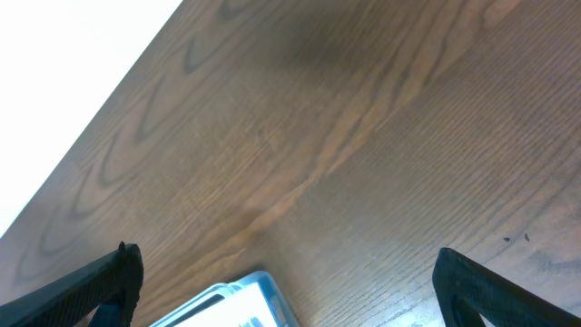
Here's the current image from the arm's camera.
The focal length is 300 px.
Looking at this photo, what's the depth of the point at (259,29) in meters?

Looking through the camera, the point at (259,29) is about 0.392 m away.

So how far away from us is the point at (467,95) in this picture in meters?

The distance between the lens and the point at (467,95) is 0.295 m.

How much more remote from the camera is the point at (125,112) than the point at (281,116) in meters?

Compared with the point at (281,116), the point at (125,112) is farther from the lens by 0.104 m.

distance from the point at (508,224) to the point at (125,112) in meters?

The point at (508,224) and the point at (125,112) are 0.531 m apart.

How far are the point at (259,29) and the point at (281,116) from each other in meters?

The Euclidean distance from the point at (259,29) to the point at (281,116) measures 0.126 m.

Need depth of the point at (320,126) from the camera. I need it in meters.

Relative to the camera, the point at (320,126) sits at a depth of 0.351 m.

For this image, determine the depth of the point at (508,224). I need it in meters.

Along the camera's viewing axis, the point at (508,224) is 0.275 m out.

